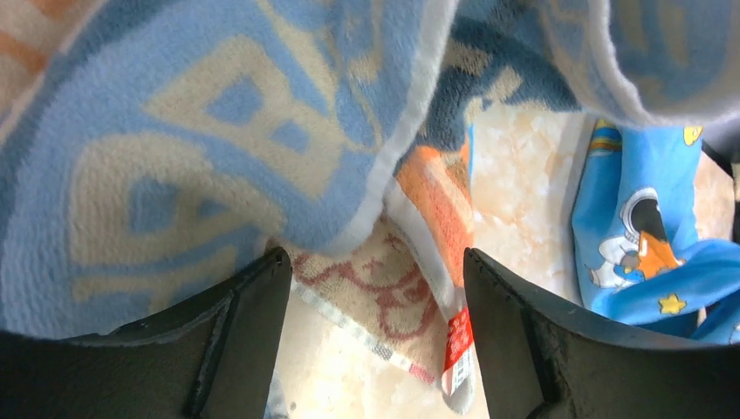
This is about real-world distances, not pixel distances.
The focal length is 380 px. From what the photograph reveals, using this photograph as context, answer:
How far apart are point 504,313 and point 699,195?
0.35 meters

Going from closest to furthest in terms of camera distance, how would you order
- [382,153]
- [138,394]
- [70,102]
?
[138,394] < [70,102] < [382,153]

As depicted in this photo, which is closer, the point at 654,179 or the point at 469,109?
the point at 469,109

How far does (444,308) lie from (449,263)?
0.067 feet

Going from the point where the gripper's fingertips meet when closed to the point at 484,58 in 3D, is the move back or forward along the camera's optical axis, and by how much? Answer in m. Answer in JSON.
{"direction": "back", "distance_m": 0.022}

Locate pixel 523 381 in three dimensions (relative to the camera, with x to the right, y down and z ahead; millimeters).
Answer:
(36, 42, 91)

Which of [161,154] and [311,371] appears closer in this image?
[161,154]

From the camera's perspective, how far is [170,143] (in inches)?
3.61

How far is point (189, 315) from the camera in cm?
8.2

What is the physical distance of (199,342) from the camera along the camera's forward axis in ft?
0.24

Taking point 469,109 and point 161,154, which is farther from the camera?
point 469,109

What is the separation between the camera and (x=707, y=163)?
1.122ft

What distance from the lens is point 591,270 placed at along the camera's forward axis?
225 mm

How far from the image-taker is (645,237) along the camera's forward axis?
0.676 feet

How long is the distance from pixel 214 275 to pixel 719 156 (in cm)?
45.2

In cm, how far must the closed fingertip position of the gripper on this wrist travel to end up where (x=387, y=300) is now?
3.1

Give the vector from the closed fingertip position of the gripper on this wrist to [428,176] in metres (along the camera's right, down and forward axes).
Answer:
(0.021, -0.033, 0.008)

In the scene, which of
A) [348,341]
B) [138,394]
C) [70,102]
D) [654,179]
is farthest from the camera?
[654,179]

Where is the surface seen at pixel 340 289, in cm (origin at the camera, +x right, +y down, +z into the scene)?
(-1.5, 3.4, 15.9)

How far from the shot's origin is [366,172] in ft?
0.38

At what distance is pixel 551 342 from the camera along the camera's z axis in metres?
0.08

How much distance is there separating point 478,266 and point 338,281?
2.32 inches

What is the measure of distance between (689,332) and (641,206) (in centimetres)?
10.4

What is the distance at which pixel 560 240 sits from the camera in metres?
0.24

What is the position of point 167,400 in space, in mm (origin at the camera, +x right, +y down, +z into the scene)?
(-35, 32, 63)

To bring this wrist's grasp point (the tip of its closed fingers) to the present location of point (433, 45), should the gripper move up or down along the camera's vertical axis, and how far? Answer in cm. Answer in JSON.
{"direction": "up", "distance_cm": 6.1}

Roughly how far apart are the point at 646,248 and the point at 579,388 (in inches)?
7.11
